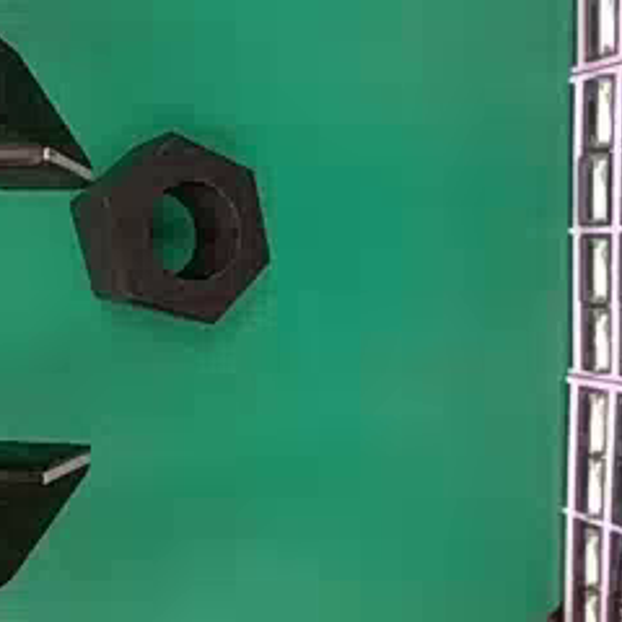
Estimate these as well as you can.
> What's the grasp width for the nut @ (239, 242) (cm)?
9 centimetres
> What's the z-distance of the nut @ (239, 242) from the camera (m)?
0.30 metres
